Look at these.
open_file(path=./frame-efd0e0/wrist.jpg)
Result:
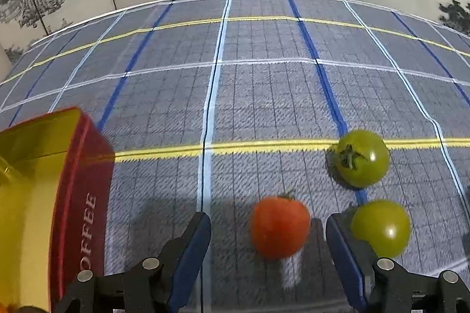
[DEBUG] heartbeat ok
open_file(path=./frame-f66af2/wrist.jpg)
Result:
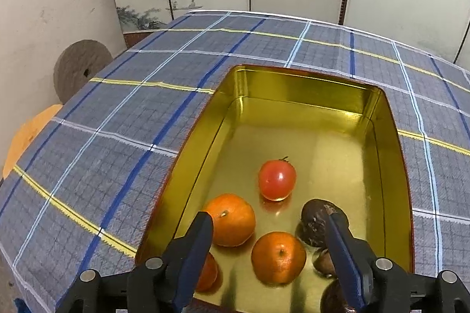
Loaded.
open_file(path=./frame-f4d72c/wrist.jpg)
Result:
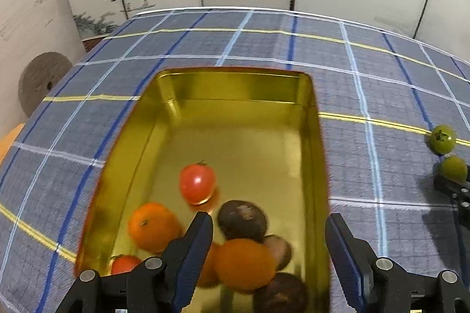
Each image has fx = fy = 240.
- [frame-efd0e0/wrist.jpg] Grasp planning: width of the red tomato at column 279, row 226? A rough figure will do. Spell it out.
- three centimetres
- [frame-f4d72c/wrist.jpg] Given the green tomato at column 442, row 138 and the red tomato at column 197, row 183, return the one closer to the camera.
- the red tomato
